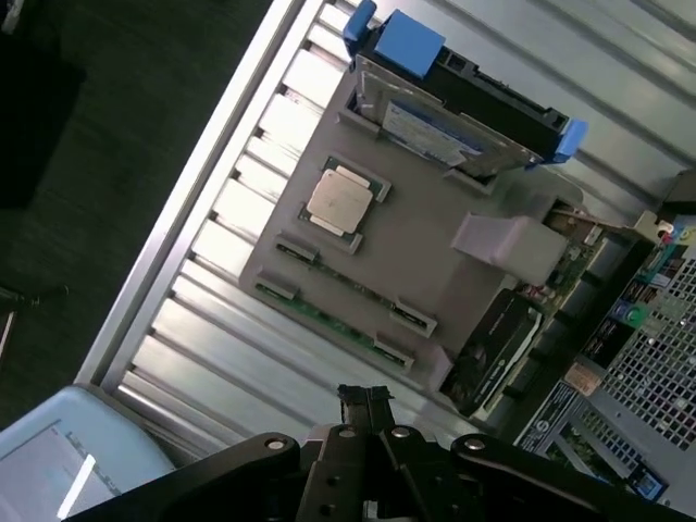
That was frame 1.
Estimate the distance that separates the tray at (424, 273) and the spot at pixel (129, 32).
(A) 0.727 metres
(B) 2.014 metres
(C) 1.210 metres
C
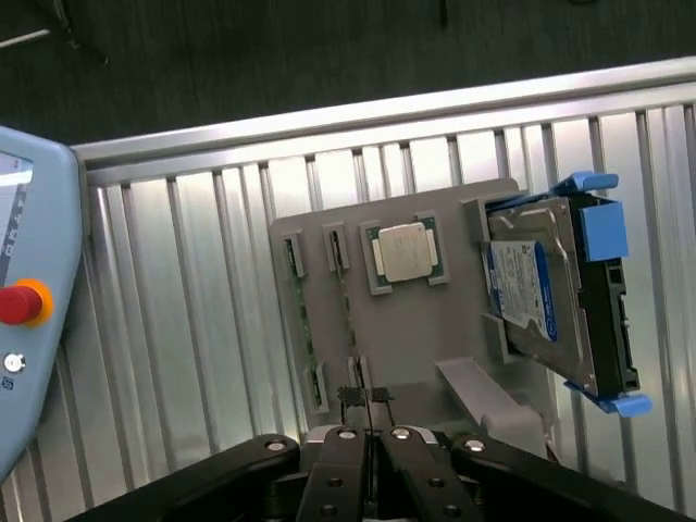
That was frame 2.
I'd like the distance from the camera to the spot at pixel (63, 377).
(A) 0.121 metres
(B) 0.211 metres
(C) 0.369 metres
C
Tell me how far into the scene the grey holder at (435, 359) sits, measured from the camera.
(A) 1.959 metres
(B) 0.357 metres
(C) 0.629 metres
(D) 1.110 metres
B
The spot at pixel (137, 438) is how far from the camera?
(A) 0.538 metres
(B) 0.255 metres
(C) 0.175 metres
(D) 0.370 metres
D
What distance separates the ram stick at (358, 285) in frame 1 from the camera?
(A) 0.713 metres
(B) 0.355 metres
B
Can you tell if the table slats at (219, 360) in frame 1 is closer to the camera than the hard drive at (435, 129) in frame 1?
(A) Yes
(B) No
B
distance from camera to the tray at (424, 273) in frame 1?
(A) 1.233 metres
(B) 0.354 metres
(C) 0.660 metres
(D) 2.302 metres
B
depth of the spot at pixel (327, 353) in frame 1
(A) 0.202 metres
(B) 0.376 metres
B
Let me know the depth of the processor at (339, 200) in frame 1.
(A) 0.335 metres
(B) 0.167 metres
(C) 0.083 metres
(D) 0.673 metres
A
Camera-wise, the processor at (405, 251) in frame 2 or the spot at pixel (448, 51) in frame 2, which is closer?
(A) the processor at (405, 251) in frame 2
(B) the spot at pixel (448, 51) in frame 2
A
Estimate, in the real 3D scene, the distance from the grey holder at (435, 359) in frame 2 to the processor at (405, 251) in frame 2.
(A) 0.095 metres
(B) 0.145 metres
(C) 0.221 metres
A
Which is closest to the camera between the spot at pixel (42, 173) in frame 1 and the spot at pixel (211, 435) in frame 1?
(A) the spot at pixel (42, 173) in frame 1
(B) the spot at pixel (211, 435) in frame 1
B
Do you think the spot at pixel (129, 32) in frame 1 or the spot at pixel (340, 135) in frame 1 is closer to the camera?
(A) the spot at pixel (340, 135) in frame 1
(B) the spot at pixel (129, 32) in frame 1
A
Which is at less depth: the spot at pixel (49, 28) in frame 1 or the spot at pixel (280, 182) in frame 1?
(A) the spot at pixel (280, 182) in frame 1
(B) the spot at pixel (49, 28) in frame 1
A
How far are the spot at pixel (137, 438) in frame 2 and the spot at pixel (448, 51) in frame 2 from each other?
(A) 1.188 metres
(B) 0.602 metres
A
